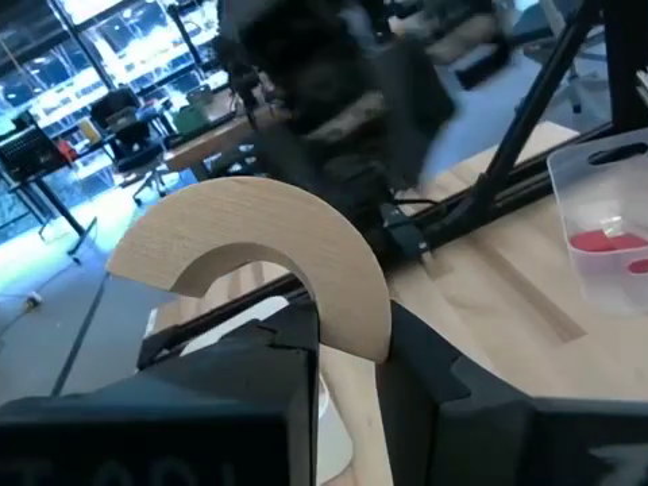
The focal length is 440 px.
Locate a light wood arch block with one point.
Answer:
[269, 257]

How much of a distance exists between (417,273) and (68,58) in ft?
14.40

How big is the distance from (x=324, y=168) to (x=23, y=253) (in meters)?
5.08

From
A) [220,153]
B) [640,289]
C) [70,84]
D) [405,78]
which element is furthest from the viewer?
[70,84]

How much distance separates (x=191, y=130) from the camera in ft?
6.29

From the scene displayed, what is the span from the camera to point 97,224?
4.20 meters

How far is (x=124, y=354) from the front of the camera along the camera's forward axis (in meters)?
2.28

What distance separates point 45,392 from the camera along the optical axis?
228.0 cm

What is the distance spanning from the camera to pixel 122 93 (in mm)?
3469

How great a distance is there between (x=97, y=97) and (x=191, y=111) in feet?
7.89

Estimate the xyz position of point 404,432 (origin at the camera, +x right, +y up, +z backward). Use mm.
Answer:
(11, -27, -63)

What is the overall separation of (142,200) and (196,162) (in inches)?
107.69

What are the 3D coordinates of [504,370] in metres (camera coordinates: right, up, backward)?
(0.168, -0.120, -0.416)

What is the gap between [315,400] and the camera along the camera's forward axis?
61mm

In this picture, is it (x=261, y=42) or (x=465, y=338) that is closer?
(x=261, y=42)

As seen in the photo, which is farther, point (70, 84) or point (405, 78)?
point (70, 84)

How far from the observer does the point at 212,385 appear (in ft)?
0.18

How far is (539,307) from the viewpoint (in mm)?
457
